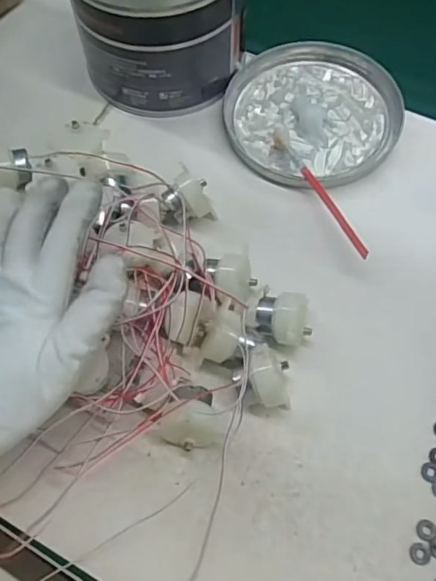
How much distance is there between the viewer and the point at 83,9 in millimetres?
361

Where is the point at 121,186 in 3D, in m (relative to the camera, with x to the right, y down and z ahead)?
(-0.066, -0.071, 0.360)

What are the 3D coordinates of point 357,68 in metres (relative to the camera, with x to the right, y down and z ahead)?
(0.109, -0.174, 0.428)

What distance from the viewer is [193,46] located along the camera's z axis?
38.0 cm

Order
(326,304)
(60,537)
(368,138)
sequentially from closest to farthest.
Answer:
(60,537) < (326,304) < (368,138)

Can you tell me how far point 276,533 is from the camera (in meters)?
0.29

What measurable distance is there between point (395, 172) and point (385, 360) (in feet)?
0.47

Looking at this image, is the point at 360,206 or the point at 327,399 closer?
the point at 327,399

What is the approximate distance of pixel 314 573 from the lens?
0.913 feet

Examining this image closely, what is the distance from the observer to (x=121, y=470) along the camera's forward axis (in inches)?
11.86

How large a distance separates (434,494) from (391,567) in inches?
1.85

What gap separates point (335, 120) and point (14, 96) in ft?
0.82

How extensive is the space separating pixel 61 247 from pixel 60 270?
0.01 m

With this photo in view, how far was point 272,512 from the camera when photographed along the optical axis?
0.29 metres

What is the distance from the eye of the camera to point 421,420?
1.031 feet

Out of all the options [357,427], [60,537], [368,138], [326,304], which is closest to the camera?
[60,537]

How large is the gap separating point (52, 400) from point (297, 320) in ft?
0.48

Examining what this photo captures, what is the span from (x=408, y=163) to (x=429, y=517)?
0.24 metres

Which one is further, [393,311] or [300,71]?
[300,71]

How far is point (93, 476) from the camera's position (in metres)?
0.30

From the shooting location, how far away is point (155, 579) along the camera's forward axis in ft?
0.92

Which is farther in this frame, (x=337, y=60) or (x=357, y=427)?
(x=337, y=60)

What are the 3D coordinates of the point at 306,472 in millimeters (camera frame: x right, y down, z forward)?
(50, 104, 302)
